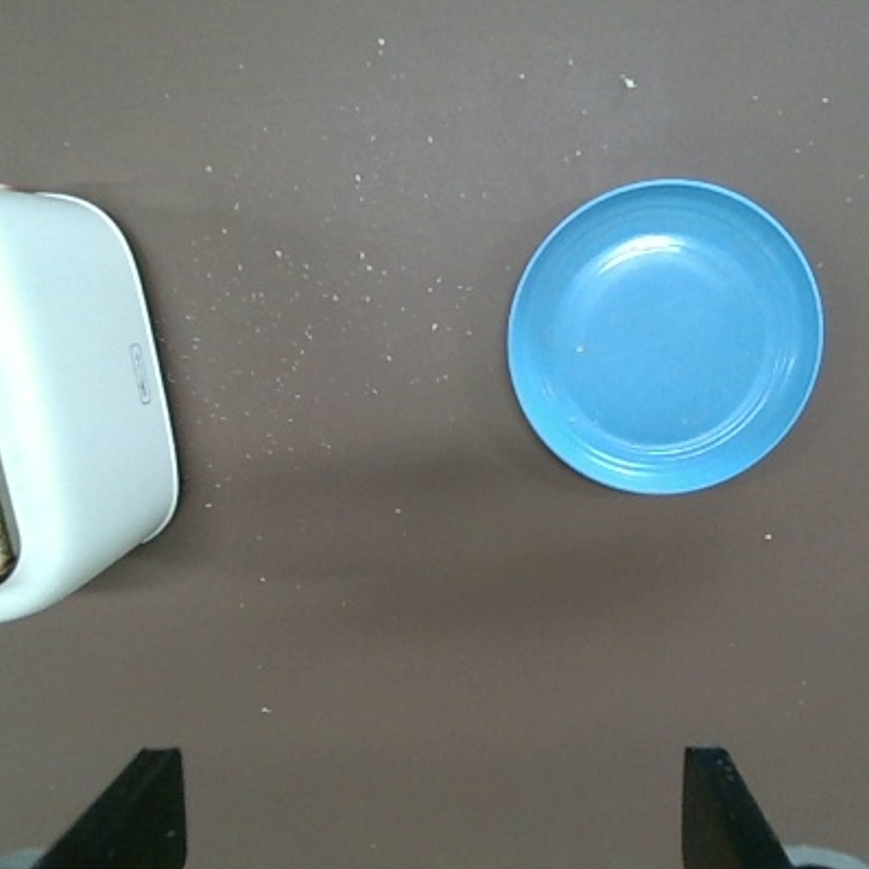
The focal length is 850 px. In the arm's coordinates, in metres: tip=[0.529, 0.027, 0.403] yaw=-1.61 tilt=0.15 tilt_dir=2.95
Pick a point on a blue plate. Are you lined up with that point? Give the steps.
Blue plate: at (664, 337)
Where the gripper would land: (487, 392)
Error right in the image ≈ 0.115 m
Error up in the image ≈ 0.036 m
Image right, in the arm's axes = (cos(yaw), sin(yaw)) = (cos(-1.61), sin(-1.61)) = (-0.039, -0.999)
Image up, in the arm's axes = (-sin(yaw), cos(yaw)) = (0.999, -0.039)
Move = error right · image right + error up · image up = 0.115 · (-0.039, -0.999) + 0.036 · (0.999, -0.039) = (0.031, -0.116) m
New position = tip + move = (0.529, 0.027) + (0.031, -0.116) = (0.560, -0.089) m
Length of the move = √(0.031² + (-0.116)²) = 0.120 m
Lined up (within 0.02 m)? 0.120 ≥ 0.02, so no
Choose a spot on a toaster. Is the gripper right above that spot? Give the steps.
Toaster: at (14, 278)
Where the gripper would land: (487, 392)
Error right in the image ≈ -0.225 m
Error up in the image ≈ 0.086 m
Image right, in the arm's axes = (cos(yaw), sin(yaw)) = (cos(-1.61), sin(-1.61)) = (-0.039, -0.999)
Image up, in the arm's axes = (-sin(yaw), cos(yaw)) = (0.999, -0.039)
Move = error right · image right + error up · image up = -0.225 · (-0.039, -0.999) + 0.086 · (0.999, -0.039) = (0.095, 0.221) m
New position = tip + move = (0.529, 0.027) + (0.095, 0.221) = (0.624, 0.248) m
Length of the move = √(0.095² + 0.221²) = 0.241 m
Lined up (within 0.02 m)? 0.241 ≥ 0.02, so no
